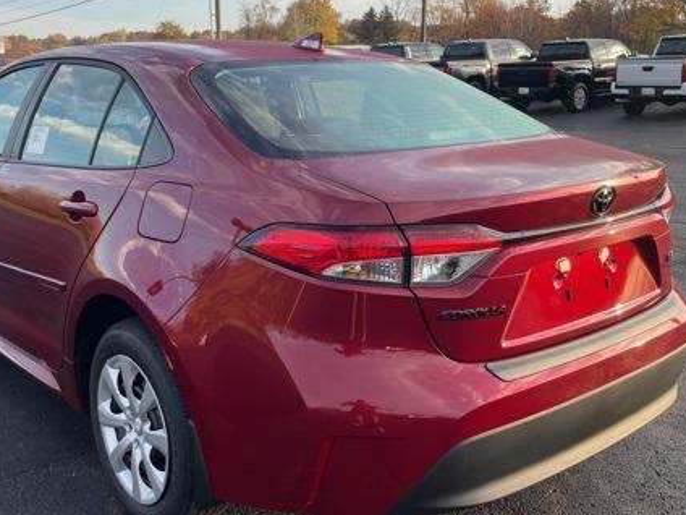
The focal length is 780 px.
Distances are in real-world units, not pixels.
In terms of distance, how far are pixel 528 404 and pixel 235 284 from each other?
2.86ft

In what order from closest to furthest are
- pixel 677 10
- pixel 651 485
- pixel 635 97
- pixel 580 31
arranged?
pixel 651 485 → pixel 635 97 → pixel 677 10 → pixel 580 31

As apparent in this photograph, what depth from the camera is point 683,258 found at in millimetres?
6223

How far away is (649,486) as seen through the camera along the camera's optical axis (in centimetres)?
306

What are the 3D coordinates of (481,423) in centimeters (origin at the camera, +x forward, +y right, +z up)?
(211, 36, -44)

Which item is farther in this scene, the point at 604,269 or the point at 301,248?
the point at 604,269

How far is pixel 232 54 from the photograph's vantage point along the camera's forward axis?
302 cm

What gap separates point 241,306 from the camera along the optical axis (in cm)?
217

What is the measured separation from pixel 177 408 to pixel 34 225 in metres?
1.10

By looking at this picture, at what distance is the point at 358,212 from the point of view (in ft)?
6.78

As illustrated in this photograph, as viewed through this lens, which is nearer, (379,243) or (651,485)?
(379,243)

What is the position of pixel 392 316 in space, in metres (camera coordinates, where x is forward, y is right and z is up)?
(2.06, 0.13, -0.15)

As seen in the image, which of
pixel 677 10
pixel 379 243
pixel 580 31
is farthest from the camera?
pixel 580 31

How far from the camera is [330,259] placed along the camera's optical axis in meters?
2.06

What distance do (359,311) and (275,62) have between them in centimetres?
138

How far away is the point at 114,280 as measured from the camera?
2546mm

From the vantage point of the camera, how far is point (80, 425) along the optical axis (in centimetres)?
343

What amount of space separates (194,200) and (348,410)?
2.62 ft

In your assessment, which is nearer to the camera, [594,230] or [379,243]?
[379,243]

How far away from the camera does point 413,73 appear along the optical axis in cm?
345

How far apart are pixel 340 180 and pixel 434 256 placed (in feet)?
1.15

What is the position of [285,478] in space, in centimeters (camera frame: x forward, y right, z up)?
(221, -16, -62)

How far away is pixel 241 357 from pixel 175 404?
0.38 m
